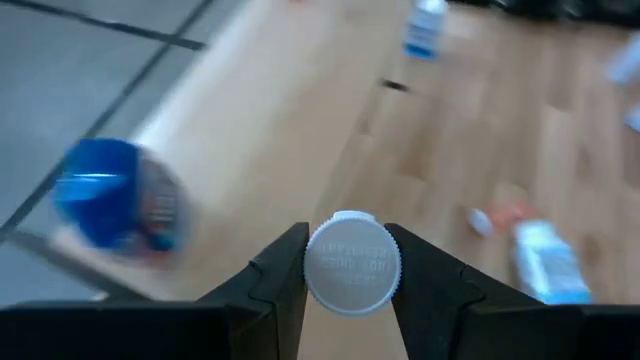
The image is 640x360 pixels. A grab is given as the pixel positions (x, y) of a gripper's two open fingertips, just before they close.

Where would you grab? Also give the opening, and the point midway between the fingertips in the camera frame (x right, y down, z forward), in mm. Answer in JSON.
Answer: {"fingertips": [[464, 208], [496, 239]], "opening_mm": 48, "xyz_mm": [185, 48, 378]}

